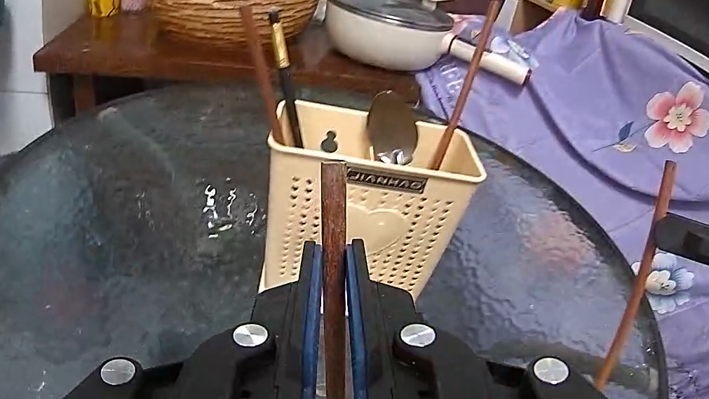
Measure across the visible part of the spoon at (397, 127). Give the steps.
Physical size ≈ 3.7 cm
Endpoints: (368, 132), (417, 125)
Size in the image = √((417 - 368)² + (132 - 125)²) = 49 px
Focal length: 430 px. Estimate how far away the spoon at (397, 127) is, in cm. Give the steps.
Depth = focal length × physical size / size in the image = 430 × 3.7 / 49 = 32.5 cm
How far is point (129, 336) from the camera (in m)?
0.280
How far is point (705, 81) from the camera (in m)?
0.677
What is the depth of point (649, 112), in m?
0.762
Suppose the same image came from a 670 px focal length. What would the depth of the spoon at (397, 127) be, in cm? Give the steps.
Depth = focal length × physical size / size in the image = 670 × 3.7 / 49 = 50.6 cm
